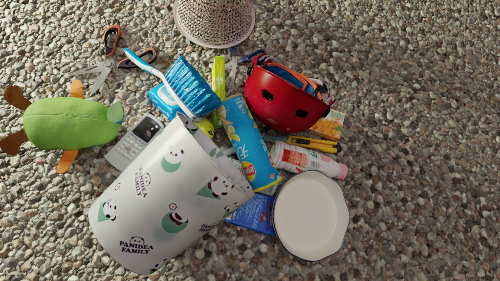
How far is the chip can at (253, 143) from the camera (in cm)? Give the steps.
Edges: (226, 98), (268, 186)
Physical size across the line of sight ≈ 21.6 cm
Apparent size = √((268 − 226)² + (186 − 98)²) = 98 px
Focal length ≈ 360 px
Distance = focal length × physical size ÷ apparent size = 360 × 21.6 ÷ 98 = 79.3 cm
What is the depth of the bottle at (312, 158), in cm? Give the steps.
Edges: (269, 152), (347, 174)
Physical size across the line of sight ≈ 20.0 cm
Apparent size = √((347 − 269)² + (174 − 152)²) = 81 px
Distance = focal length × physical size ÷ apparent size = 360 × 20.0 ÷ 81 = 88.9 cm
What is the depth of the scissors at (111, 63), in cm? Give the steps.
Edges: (115, 24), (73, 75)
Physical size across the line of sight ≈ 16.7 cm
Apparent size = √((115 − 73)² + (75 − 24)²) = 66 px
Distance = focal length × physical size ÷ apparent size = 360 × 16.7 ÷ 66 = 91.1 cm
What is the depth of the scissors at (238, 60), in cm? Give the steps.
Edges: (212, 87), (265, 50)
Physical size across the line of sight ≈ 17.4 cm
Apparent size = √((265 − 212)² + (87 − 50)²) = 65 px
Distance = focal length × physical size ÷ apparent size = 360 × 17.4 ÷ 65 = 96.4 cm
